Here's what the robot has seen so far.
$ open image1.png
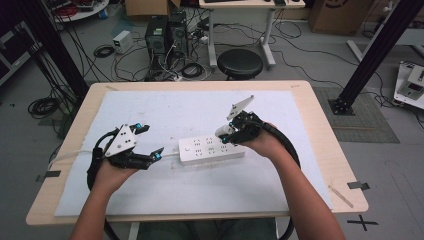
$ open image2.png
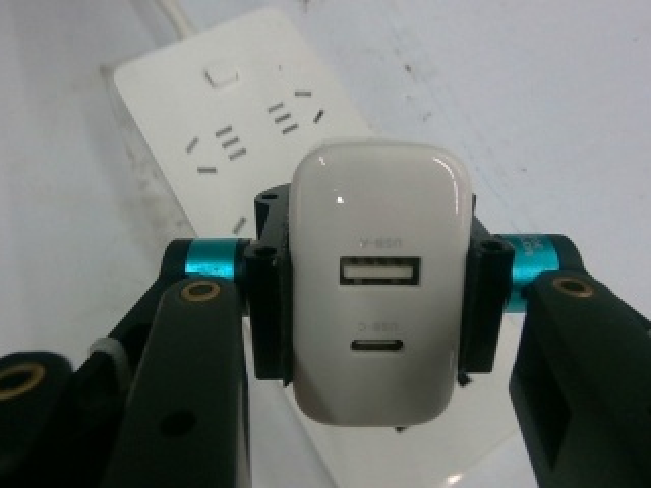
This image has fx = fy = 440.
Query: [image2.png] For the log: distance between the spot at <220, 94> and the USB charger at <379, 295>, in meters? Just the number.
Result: 0.14
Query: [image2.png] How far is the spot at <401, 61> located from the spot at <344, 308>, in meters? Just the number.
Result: 0.19
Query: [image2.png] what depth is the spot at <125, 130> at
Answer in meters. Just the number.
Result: 0.22
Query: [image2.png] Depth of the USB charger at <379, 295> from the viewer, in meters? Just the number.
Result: 0.09
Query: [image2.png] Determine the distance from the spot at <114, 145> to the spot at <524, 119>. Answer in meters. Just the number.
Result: 0.21
